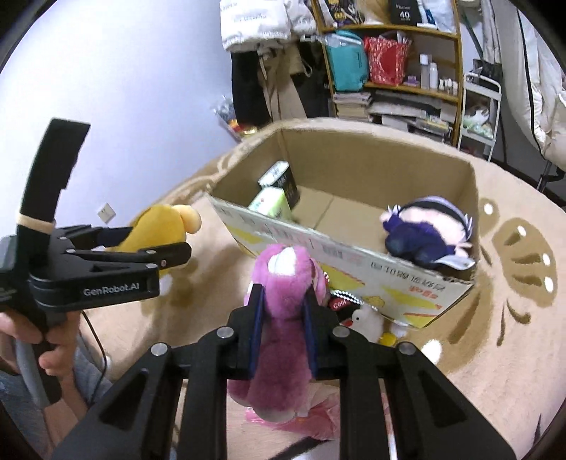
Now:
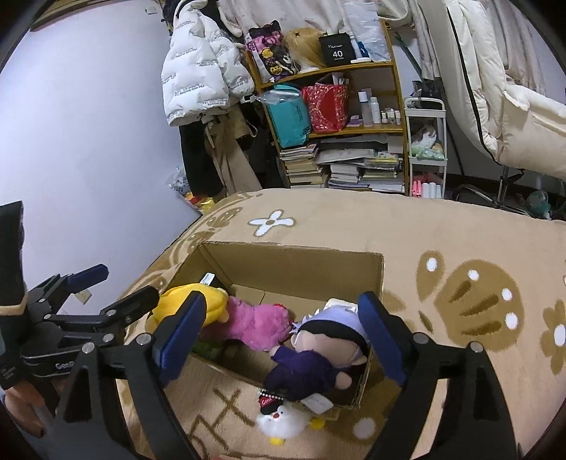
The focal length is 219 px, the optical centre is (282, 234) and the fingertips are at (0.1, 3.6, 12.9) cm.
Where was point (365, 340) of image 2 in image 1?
[467, 228]
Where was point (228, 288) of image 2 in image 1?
[295, 187]
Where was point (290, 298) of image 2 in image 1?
[361, 204]
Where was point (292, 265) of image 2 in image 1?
[377, 164]
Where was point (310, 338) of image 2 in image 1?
[420, 213]
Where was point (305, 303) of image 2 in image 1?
[377, 213]
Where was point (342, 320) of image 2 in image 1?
[447, 205]
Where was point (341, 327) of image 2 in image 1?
[448, 209]
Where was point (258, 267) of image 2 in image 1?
[337, 161]
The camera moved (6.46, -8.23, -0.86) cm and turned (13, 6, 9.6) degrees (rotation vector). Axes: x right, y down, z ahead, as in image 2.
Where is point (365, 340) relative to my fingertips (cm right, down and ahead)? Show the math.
In image 1: (467, 228)
Lens distortion: too large to triangulate
Depth by eye ≈ 14.9 cm
Right of the camera ≈ 6.6 cm
Down from the camera ≈ 8.4 cm
Offset = (right, down, depth) - fingertips = (6.6, 8.4, 14.9) - (0.1, 3.6, 12.9) = (6.5, 4.8, 2.0) cm
Between the fingers? no
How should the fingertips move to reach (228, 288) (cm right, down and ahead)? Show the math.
In image 1: (295, 187)
Lens distortion: small
With the camera's turn undone = (295, 187) rotated by (-13, -6, -9.6) degrees = (268, 238)
Parallax in y = 238 - 288 = -50 px
Pixels from centre = 238 - 234 = 4 px
Depth = (focal length * move down - pixels from centre * move ahead) / parallax = (219 * (-8.23) - 4 * (-0.86)) / (-50) = (-1802.37 - (-3.44)) / (-50) = -1798.93 / (-50) = 36.0 cm
Right of the camera ≈ -9.3 cm
Down from the camera ≈ 9.2 cm
Offset = (right, down, depth) - fingertips = (-9.3, 9.2, 36.0) - (0.1, 3.6, 12.9) = (-9.4, 5.6, 23.1) cm
Between the fingers? no
